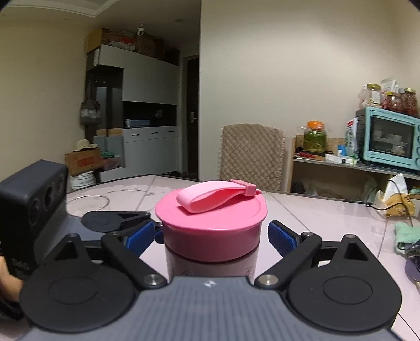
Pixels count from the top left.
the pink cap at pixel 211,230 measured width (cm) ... 8
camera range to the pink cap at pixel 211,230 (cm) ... 12
